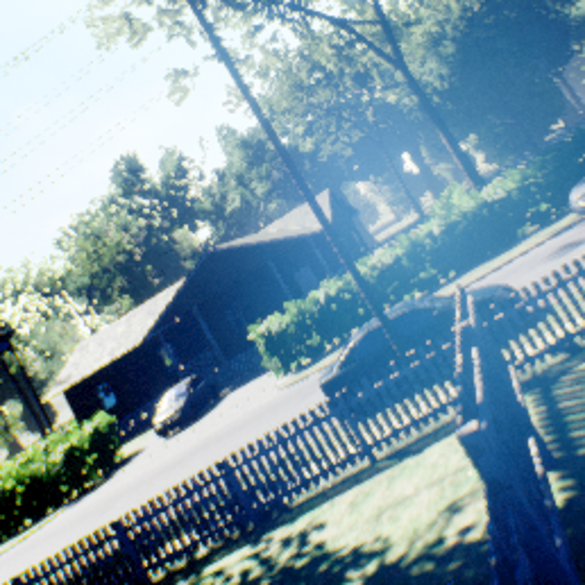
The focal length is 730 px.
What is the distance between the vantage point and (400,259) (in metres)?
29.4

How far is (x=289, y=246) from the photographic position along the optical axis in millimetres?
39047

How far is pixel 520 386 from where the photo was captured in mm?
11705

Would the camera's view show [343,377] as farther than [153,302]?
No

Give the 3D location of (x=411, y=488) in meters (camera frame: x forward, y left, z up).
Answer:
(11.69, -1.75, -2.72)

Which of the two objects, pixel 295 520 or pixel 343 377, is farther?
pixel 343 377

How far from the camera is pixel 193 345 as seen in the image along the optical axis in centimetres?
4658

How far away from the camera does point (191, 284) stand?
40.6 metres

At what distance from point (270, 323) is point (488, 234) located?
9.32 meters

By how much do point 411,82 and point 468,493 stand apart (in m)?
23.7

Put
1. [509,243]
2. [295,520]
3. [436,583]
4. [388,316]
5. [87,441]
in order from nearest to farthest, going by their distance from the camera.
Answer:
[436,583] → [295,520] → [388,316] → [509,243] → [87,441]

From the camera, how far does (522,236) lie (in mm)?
27791

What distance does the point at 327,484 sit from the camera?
14.3 metres

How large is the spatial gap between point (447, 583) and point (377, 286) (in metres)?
22.0

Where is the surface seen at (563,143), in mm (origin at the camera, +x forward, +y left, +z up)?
(27219, -10343, 5723)

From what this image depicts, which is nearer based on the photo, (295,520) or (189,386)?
(295,520)

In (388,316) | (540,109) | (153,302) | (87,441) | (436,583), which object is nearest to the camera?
(436,583)

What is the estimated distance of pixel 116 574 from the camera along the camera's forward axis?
15.6m

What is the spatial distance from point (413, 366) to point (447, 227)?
16141 mm

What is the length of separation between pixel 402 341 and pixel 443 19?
169ft

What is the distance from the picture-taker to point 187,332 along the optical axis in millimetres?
46533

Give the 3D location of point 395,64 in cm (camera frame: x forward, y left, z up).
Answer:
(3088, -461, 1011)

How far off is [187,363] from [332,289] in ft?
49.5
